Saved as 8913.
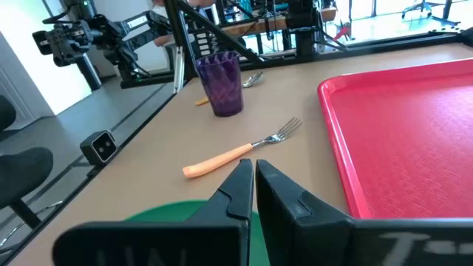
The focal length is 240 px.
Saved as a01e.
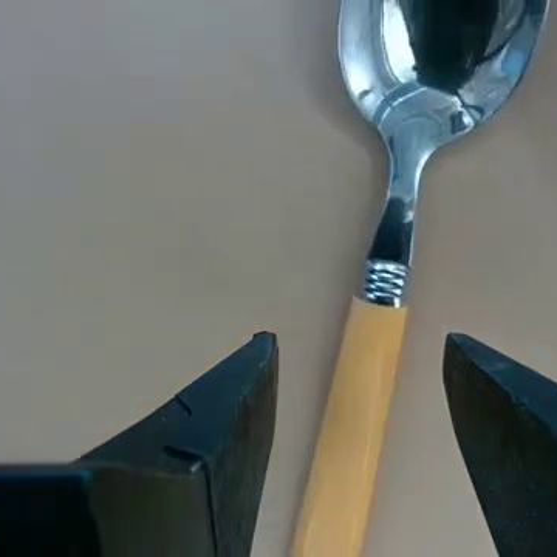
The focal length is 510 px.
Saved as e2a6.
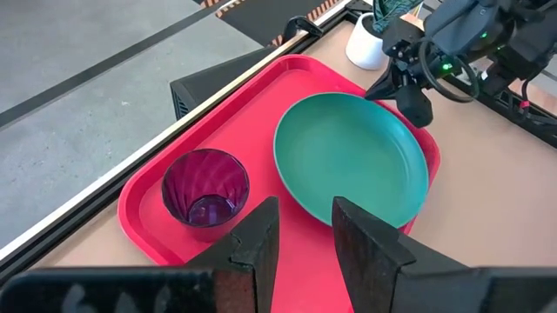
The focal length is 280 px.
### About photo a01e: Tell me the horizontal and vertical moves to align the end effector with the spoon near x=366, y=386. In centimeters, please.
left 0.1; down 1.2

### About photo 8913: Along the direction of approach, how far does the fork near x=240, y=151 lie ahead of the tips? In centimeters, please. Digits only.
24.1

